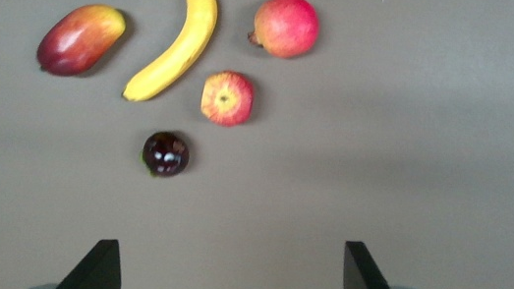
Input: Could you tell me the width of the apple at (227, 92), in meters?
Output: About 0.06 m across.
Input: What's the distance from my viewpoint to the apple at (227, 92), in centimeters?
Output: About 46 cm from the camera.
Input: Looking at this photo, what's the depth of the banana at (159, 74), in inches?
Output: Roughly 19 in from the viewpoint.
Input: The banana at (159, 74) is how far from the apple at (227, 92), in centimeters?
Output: Approximately 10 cm.
